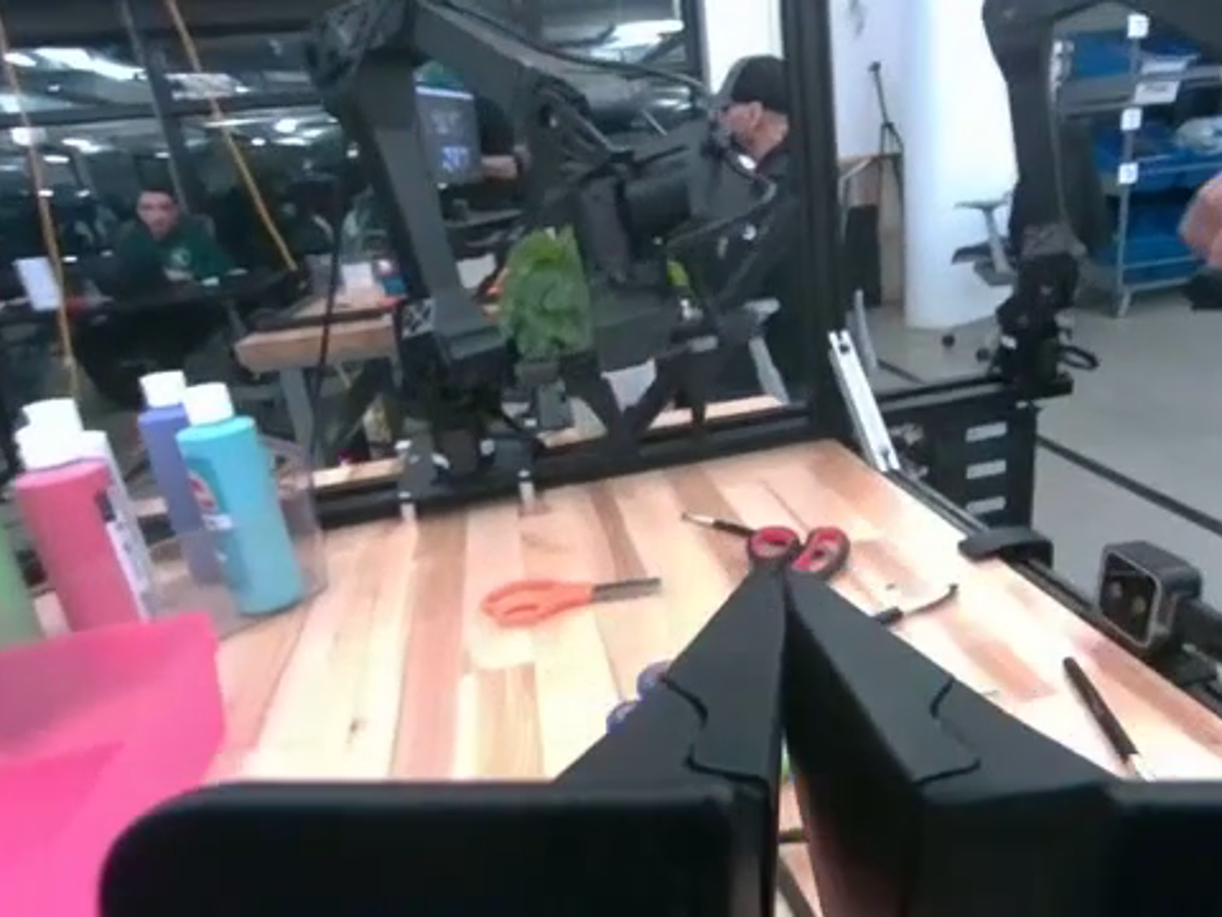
Kindly provide the distance between the white cap seen at (207, 398) and the blue bottle seen at (225, 454). [cm]
=> My estimate is 4.5cm.
What length does the blue bottle seen at (225, 454) have, in cm?
=> It comes to about 17.0cm.
From the camera's point of view, is the pink tray seen at (59, 729) or the white cap seen at (207, 398) farther away?
=> The white cap is deeper.
how far away is the blue bottle seen at (225, 454) from the camera in this shot
[cm]
=> That's 57.0cm.
